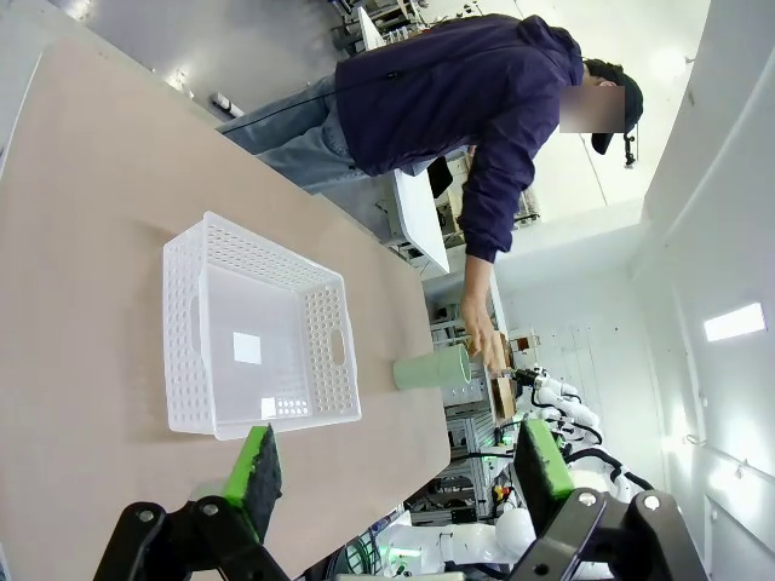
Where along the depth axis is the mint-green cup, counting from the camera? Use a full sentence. In this image, the depth of the mint-green cup is roughly 89.2 centimeters.
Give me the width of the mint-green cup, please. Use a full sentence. The real width of the mint-green cup is roughly 7.0 centimeters.
